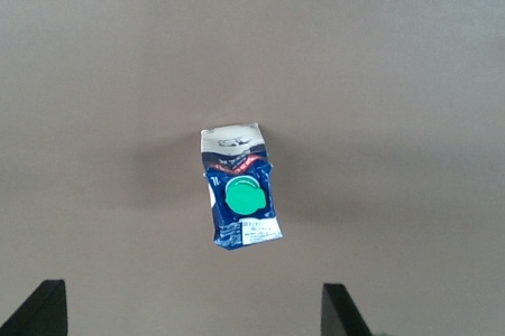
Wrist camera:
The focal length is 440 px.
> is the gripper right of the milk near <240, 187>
No
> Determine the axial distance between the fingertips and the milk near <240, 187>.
The milk near <240, 187>: 8.6 inches.
